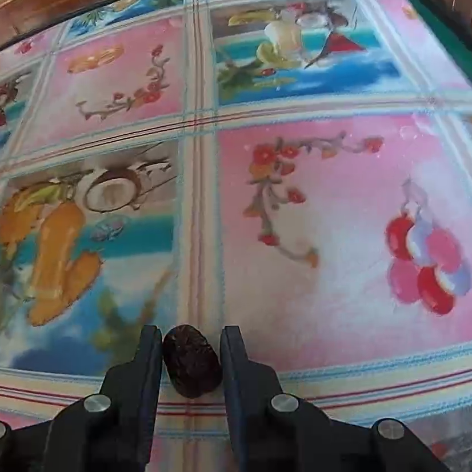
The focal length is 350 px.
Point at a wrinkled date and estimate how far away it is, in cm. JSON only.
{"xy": [193, 369], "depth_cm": 11.1}
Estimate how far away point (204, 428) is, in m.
0.11
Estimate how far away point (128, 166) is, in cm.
18.5
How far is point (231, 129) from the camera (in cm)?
17.9
